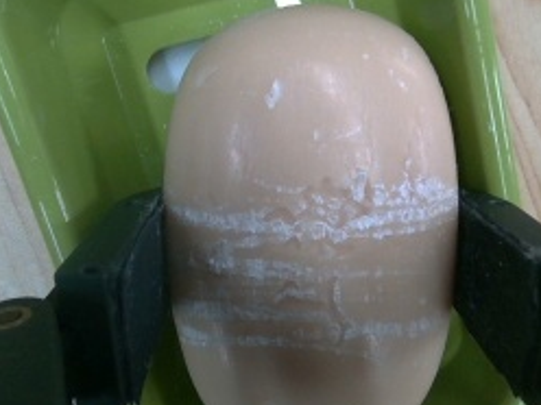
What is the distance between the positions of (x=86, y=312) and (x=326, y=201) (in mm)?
37

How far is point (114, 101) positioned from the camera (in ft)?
0.359

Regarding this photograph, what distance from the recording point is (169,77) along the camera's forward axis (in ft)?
0.367

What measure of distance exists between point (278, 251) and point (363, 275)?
0.014m

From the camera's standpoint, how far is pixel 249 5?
4.38 inches

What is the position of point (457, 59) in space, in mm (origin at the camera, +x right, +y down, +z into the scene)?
(38, -29, 97)

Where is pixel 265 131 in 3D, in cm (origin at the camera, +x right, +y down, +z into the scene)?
(-0.1, -1.0, 7.0)

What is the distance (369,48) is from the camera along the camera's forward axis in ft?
0.242

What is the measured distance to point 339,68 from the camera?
7.1 centimetres

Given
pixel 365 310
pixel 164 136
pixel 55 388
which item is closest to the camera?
pixel 55 388

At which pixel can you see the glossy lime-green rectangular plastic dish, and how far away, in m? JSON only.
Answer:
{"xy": [22, 88], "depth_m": 0.082}

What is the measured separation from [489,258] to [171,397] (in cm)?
6.8

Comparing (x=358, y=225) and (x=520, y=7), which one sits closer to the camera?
(x=358, y=225)

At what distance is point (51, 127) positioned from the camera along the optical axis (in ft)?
0.290

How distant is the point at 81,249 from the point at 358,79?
1.90 inches

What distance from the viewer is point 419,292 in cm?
7.6

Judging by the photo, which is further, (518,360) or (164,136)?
(164,136)

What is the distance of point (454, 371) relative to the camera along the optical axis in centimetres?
11.7
